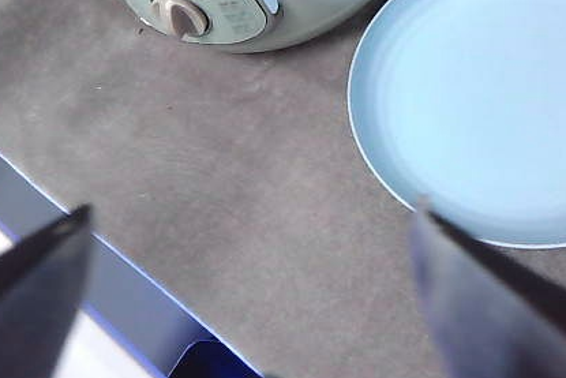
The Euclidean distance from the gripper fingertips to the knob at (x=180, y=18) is 11 inches.
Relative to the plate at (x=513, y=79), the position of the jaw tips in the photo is lower.
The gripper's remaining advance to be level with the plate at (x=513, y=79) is 10 inches.
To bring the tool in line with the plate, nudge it right.
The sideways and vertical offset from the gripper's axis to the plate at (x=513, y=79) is 6 inches right and 2 inches down.
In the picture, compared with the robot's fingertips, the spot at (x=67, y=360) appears lower.
